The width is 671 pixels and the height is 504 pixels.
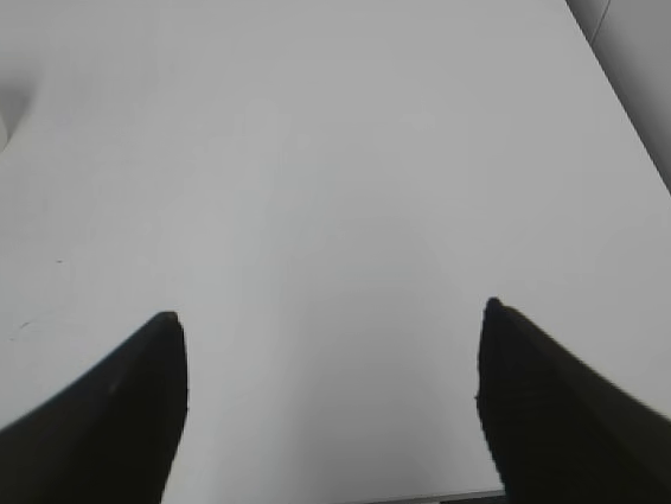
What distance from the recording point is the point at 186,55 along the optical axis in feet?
1.624

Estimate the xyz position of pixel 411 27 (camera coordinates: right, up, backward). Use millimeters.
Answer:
(69, 203, -520)

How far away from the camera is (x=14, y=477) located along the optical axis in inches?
2.67

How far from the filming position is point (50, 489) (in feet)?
0.221

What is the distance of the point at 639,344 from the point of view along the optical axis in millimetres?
356

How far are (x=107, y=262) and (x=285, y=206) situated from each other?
4.81 inches

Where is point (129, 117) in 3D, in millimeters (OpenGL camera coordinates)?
(-161, 105, -453)

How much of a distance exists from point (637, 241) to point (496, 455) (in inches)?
13.20

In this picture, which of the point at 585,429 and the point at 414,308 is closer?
the point at 585,429

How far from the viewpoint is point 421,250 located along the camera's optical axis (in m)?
0.390

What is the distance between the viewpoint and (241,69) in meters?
0.487

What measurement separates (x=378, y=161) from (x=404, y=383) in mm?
170

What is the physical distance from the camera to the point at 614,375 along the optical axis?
1.132ft

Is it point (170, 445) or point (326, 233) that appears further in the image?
point (326, 233)

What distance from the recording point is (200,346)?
1.152 feet

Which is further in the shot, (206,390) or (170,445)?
(206,390)

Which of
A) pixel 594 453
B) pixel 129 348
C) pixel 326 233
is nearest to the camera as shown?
pixel 594 453

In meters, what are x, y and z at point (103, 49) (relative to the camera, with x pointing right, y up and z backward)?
(-0.199, 0.174, -0.497)

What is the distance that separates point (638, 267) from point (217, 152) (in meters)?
0.304

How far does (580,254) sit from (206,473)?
269 mm

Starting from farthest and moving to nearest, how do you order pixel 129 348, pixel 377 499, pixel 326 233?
pixel 326 233 > pixel 377 499 > pixel 129 348

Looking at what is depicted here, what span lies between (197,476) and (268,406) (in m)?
0.050

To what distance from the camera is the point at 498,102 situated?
0.469m
